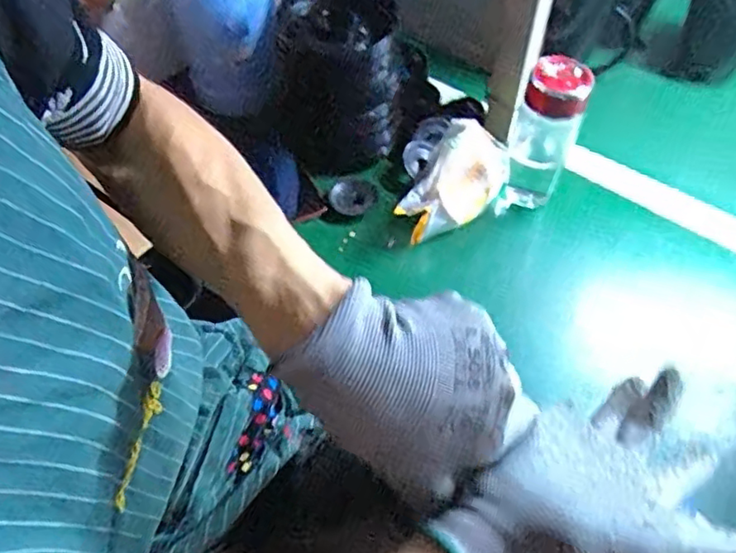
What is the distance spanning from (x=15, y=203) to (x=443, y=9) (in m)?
0.704

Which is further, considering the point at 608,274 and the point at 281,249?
the point at 608,274

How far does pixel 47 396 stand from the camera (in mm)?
239

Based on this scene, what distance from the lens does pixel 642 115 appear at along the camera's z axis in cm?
103.2

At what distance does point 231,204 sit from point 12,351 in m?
0.129

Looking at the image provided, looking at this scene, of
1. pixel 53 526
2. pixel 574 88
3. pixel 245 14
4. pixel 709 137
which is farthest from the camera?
pixel 709 137

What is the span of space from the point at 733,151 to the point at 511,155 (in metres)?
0.521

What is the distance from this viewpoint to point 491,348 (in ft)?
0.963

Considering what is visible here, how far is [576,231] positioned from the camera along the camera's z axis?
2.478 ft

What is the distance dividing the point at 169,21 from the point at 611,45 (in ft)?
2.115

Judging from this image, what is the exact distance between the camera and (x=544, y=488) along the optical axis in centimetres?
29.8

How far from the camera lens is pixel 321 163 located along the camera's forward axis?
2.656 ft

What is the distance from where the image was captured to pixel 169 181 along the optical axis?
323 millimetres

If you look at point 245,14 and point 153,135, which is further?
point 245,14

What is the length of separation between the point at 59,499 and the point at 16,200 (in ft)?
0.401

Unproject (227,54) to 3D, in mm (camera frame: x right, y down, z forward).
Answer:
(-177, -278, 766)

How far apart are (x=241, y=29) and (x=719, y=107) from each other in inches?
29.91

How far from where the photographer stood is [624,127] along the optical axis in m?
1.067

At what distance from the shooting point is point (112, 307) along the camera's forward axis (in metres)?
0.274

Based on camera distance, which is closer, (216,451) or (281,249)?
(281,249)

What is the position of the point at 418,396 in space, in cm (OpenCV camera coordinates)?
(2.3, 5.5, 28.1)

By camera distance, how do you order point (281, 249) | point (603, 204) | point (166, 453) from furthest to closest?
point (603, 204) → point (166, 453) → point (281, 249)

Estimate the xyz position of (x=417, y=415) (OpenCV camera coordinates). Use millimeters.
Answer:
(23, 65, 286)
